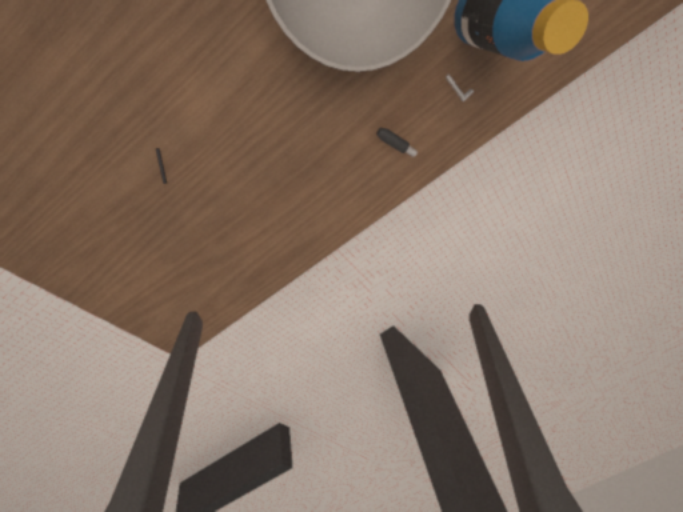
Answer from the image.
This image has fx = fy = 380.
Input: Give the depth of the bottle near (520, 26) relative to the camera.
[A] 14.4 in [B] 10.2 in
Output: B
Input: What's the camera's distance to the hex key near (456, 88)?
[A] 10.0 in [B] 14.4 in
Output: B
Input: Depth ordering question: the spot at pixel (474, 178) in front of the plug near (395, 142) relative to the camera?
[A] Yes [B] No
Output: B
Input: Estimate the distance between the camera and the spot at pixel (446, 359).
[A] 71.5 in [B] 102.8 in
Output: A
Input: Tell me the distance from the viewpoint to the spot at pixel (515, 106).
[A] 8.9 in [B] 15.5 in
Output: B
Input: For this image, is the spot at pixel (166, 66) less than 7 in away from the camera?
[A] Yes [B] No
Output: B
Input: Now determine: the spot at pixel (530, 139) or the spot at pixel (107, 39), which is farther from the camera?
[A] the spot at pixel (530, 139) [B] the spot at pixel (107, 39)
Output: A
